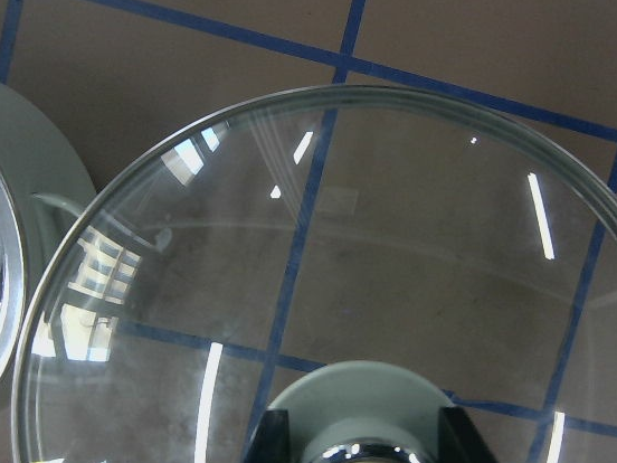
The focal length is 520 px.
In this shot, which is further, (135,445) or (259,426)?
(135,445)

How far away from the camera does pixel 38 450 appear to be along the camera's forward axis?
0.187 meters

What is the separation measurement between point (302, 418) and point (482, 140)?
12.7 centimetres

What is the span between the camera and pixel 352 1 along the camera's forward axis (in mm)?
391

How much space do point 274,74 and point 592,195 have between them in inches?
10.41

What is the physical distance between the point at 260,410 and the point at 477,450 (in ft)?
0.699

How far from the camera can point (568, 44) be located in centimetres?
39.9

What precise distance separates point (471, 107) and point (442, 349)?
0.770 feet

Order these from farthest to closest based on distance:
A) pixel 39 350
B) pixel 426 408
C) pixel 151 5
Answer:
pixel 151 5
pixel 39 350
pixel 426 408

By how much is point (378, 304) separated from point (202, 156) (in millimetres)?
197

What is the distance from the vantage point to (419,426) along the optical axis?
0.140m

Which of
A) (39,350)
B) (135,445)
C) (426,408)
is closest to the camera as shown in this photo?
(426,408)

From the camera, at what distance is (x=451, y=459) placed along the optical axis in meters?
0.135

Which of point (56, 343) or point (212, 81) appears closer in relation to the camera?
point (56, 343)

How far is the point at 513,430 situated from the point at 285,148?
35.6cm

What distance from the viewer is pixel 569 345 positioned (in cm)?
38.4

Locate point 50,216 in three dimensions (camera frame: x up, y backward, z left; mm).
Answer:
(9, -303, 148)

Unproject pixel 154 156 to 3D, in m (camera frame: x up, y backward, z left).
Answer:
(0.027, -0.189, 0.055)

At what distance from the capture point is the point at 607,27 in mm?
398

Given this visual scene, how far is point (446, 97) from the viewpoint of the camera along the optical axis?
0.625 ft

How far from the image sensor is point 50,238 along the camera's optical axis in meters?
0.301

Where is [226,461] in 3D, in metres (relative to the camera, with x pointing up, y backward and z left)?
(-0.116, -0.260, 0.042)

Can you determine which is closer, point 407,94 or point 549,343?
point 407,94
